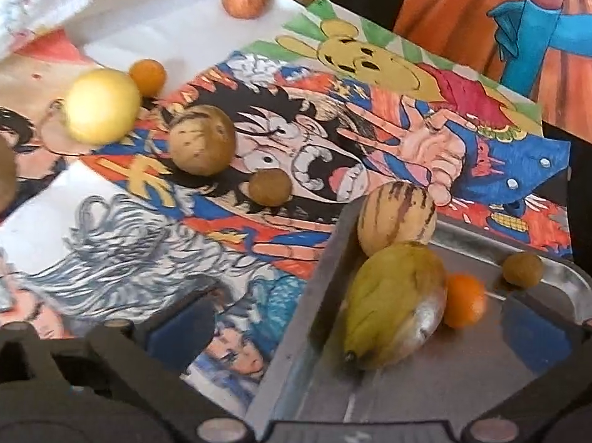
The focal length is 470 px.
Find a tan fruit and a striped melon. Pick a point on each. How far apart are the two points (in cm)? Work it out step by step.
Tan fruit: at (201, 139), depth ≈ 28.0 cm
Striped melon: at (397, 217), depth ≈ 27.0 cm
Difference across the image ≈ 13.0 cm
Depth difference = 28.0 - 27.0 = 1.0 cm
Total distance = √(difference across the image² + depth difference²) = √(13.0² + 1.0²) = 13.0 cm
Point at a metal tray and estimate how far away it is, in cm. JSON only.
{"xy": [583, 282], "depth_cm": 31.2}
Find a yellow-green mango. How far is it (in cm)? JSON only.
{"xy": [395, 303], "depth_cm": 21.4}
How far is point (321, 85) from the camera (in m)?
0.452
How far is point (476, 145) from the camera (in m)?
0.432
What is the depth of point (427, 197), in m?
0.281
